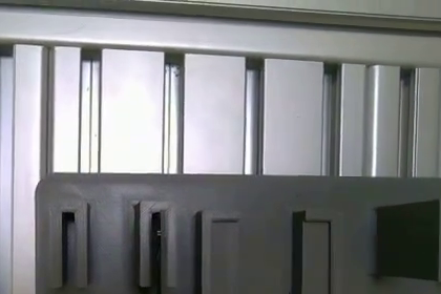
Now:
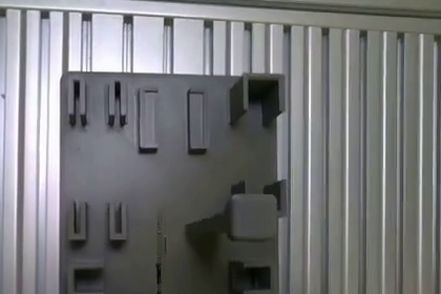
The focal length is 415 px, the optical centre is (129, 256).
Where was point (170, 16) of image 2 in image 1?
[257, 54]
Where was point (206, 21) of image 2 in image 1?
[326, 63]
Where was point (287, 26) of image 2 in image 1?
out of view
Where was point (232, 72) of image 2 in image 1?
[375, 163]
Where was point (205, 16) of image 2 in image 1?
[324, 54]
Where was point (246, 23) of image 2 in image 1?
[402, 67]
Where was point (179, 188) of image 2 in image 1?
out of view
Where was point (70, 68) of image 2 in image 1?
[57, 165]
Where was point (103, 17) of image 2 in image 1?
[124, 55]
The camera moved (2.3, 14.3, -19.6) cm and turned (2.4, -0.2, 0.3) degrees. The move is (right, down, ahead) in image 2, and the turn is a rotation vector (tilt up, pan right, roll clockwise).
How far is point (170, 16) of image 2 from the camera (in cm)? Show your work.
Same point in image 1: (257, 54)
Lens distortion: small
Without the rotation = (257, 54) rotated by (-2.4, 0.2, -0.3) degrees = (255, 74)
Disparity in x = 255 - 170 = 85 px
Pixels from centre = 255 - 129 = 126 px
Depth = (focal length * move right - pixels from centre * move ahead) / disparity = (415 * 2.3 - 126 * (-19.6)) / 85 = (954.5 - (-2469.6)) / 85 = 3424.1 / 85 = 40.3 cm
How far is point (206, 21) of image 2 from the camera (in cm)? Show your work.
Same point in image 1: (326, 63)
Lens distortion: small
Without the rotation = (326, 63) rotated by (-2.4, 0.2, -0.3) degrees = (323, 82)
Disparity in x = 323 - 206 = 117 px
Pixels from centre = 323 - 129 = 194 px
Depth = (focal length * move right - pixels from centre * move ahead) / disparity = (415 * 2.3 - 194 * (-19.6)) / 117 = (954.5 - (-3802.4)) / 117 = 4756.9 / 117 = 40.7 cm
